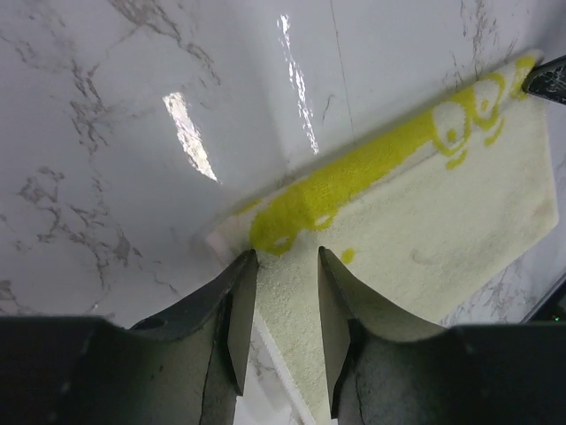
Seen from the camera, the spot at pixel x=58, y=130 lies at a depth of 10 centimetres.
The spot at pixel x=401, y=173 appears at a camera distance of 18 centimetres.
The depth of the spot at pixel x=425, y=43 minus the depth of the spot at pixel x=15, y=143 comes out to 8 centimetres.
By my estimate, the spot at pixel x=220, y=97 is 12 centimetres from the camera.
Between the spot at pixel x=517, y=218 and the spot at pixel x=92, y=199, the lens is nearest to the spot at pixel x=92, y=199.
